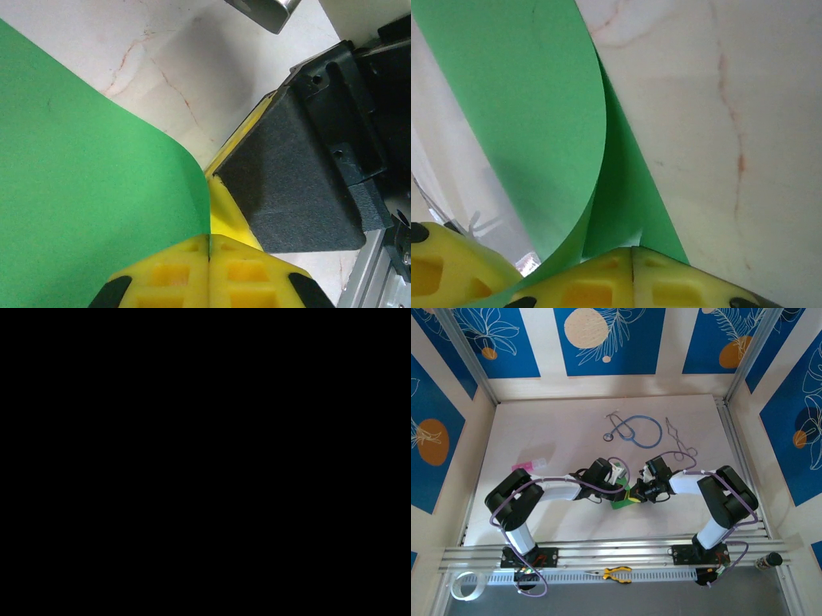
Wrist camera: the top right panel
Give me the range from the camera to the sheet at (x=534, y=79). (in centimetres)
Estimated at 8.7 centimetres.
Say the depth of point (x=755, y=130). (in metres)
Its depth is about 0.047 metres.
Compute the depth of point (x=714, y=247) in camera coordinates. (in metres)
I'd estimate 0.066 metres.
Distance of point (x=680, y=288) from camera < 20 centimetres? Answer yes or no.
Yes.
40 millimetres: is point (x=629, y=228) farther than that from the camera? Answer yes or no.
Yes.
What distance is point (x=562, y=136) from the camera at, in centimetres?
Maybe 9.0 centimetres.
